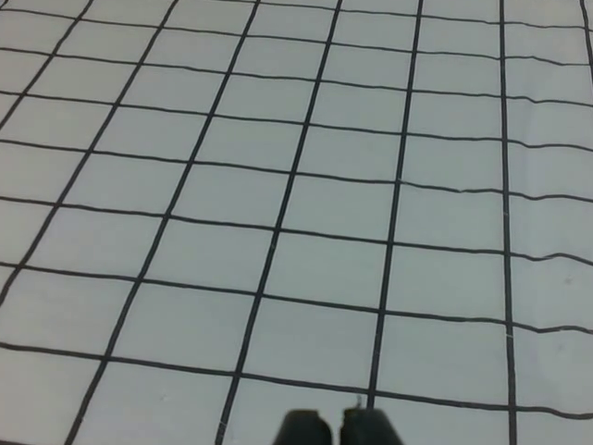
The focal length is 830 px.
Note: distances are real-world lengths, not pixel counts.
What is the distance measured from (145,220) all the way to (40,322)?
2.54 inches

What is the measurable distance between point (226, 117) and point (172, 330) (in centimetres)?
13.6

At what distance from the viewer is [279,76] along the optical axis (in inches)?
17.09

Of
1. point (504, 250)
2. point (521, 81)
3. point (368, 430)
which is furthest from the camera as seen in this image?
point (521, 81)

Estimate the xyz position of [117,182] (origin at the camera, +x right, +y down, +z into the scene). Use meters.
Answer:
(-0.078, -0.017, 0.365)

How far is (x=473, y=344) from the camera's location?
300 millimetres

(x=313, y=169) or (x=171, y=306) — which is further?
(x=313, y=169)

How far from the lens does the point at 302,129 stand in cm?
40.0

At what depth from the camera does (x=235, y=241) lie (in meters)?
0.34

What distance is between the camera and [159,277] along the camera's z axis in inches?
12.73

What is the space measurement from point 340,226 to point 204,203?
0.193 ft

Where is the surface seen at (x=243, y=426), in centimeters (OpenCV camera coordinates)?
(-1.7, 6.7, 27.2)

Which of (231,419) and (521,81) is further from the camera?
(521,81)

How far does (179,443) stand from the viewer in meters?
0.27

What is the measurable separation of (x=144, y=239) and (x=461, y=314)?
0.13 meters

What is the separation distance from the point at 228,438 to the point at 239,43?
0.828ft

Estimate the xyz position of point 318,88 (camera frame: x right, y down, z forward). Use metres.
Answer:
(0.011, -0.068, 0.426)

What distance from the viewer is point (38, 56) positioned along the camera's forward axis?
0.44 meters

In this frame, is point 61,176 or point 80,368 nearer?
point 80,368

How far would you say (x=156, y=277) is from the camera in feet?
1.06

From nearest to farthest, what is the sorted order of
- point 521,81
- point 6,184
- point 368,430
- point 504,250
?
point 368,430 → point 504,250 → point 6,184 → point 521,81

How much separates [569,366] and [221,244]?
0.14m

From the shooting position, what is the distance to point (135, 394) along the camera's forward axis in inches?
11.05
